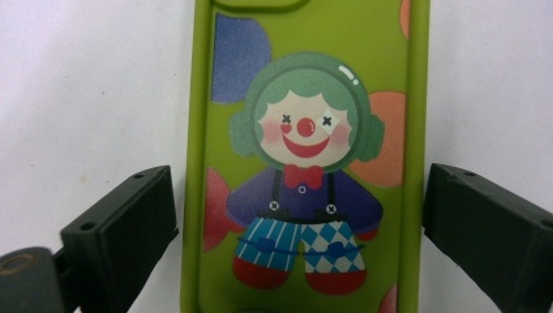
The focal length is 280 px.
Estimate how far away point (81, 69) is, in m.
0.113
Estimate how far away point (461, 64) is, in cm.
10.3
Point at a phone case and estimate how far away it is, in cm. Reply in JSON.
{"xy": [304, 201], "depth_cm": 8.6}
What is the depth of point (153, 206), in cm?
7.6
